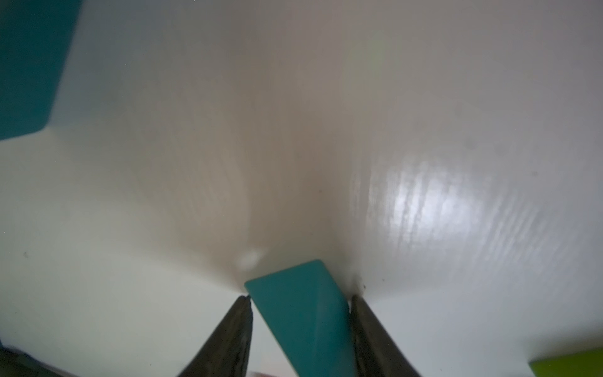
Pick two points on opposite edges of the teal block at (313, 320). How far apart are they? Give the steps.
Real size ≈ 3.2 cm
Endpoints: (278, 342), (346, 300)
Size in pixels = sqrt((346 - 278)^2 + (342 - 300)^2) = 80 px
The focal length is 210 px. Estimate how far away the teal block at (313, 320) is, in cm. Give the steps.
Distance from the camera = focal length * real size / size in pixels = 210 * 3.2 / 80 = 8.4 cm
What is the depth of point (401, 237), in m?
0.07
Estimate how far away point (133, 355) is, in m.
0.16
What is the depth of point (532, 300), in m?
0.08
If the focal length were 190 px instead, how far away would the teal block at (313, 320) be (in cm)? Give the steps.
Distance from the camera = focal length * real size / size in pixels = 190 * 3.2 / 80 = 7.6 cm
